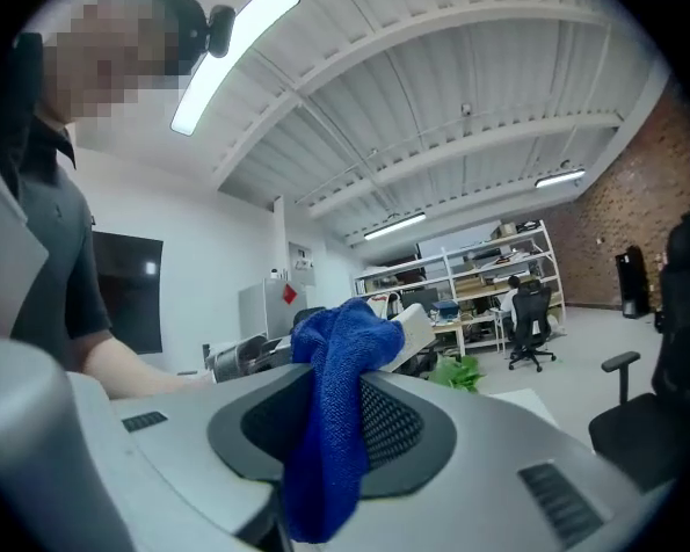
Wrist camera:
I need to know: is the point at x=318, y=186 nearer the camera than the point at x=376, y=124 is? Reply YES or NO.
NO
I need to know: is the point at x=425, y=157 nearer the camera than the point at x=211, y=255 is? Reply YES or NO.
NO
How far away from the viewer does the point at x=191, y=271 sit? Answer in feet. Round it.
Somewhere near 4 feet.
From the camera, how far is the point at x=216, y=144? Answer in feet. Round it.
The camera is 4 feet from the point at x=216, y=144.
how far between the point at x=211, y=255 and the point at x=376, y=124
Answer in feet. Round it.
approx 7 feet
